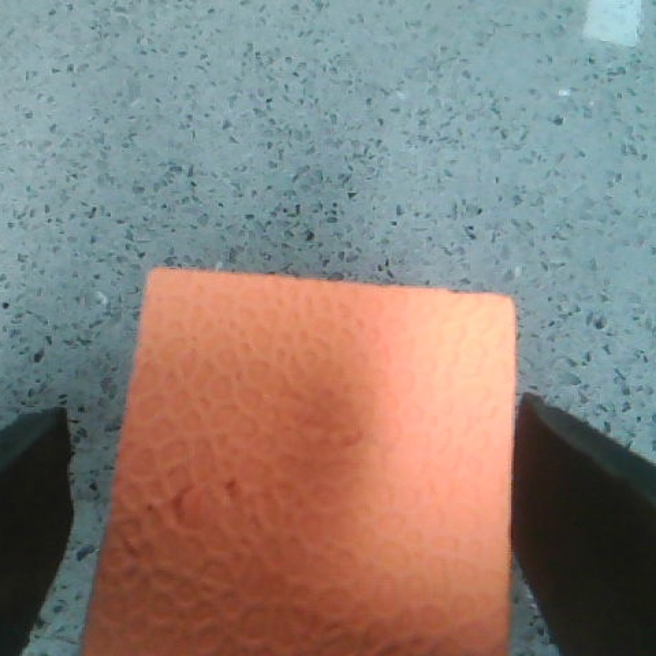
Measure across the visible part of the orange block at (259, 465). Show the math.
Actual span ≈ 5.8 cm
Endpoints: (118, 462), (510, 473)
Apparent span = √((510 - 118)² + (473 - 462)²) = 392 px
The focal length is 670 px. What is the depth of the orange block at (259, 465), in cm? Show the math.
Depth = focal length × actual span / apparent span = 670 × 5.8 / 392 = 9.9 cm
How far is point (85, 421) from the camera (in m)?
0.167
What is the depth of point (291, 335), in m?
0.106
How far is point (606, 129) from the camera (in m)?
0.178
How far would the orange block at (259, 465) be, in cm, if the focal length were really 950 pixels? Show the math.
Depth = focal length × actual span / apparent span = 950 × 5.8 / 392 = 14.1 cm
